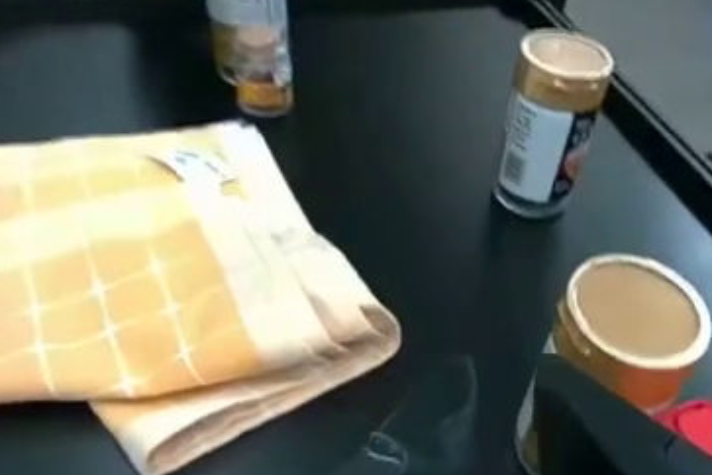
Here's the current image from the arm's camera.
From the look of it, the yellow cloth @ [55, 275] is 13.4 inches from the camera.
The left/right displacement of the yellow cloth relative to the tool tip is 8.8 inches left.
